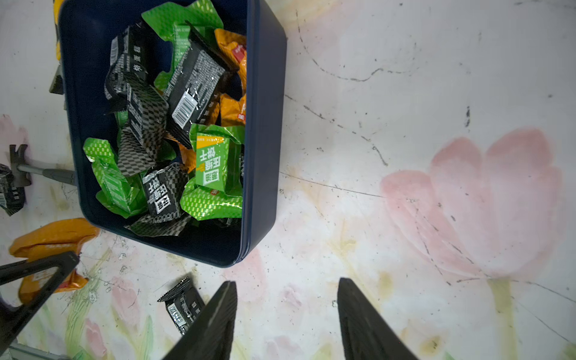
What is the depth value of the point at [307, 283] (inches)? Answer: 7.8 in
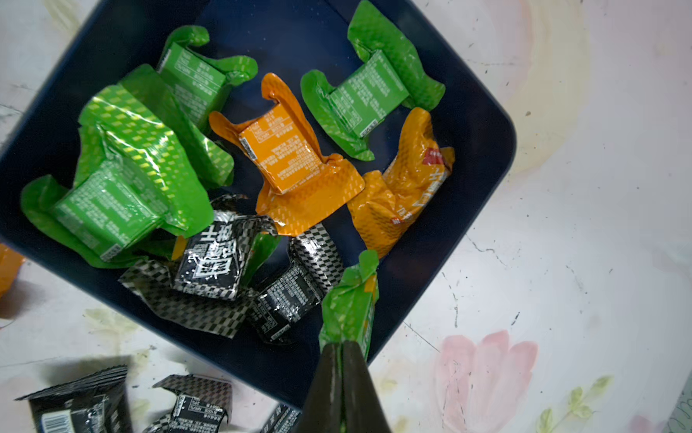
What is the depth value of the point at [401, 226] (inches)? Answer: 6.7 in
